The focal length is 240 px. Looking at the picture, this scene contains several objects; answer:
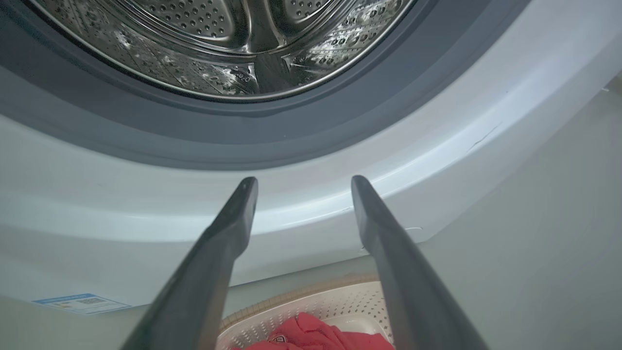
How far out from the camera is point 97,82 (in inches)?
6.62

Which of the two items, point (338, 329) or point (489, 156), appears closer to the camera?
point (489, 156)

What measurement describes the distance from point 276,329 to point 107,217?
25.9 centimetres

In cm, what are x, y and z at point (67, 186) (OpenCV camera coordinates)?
(-19.3, 1.5, 18.5)

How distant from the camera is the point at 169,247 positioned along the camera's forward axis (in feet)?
0.804

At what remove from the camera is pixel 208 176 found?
0.695 feet

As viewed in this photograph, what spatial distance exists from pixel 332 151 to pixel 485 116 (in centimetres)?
14.4

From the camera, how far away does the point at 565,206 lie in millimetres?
574

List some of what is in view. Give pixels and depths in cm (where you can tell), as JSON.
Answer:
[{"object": "blue label", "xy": [80, 302]}, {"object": "steel drum", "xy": [228, 44]}, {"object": "clothes", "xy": [311, 336], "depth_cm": 32.4}, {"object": "grey ring", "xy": [291, 126]}]

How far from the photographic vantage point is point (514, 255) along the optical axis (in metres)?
0.496

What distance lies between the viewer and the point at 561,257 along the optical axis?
49.2cm

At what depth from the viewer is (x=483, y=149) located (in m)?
0.228

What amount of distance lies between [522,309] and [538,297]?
1.94 inches

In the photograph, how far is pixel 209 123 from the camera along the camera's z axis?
0.687 feet

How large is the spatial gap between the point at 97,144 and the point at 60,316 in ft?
1.510

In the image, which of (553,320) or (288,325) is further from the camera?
(553,320)

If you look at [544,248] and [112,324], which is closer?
[112,324]

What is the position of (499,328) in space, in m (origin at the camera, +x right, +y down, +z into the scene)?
(0.340, 0.288, 0.410)
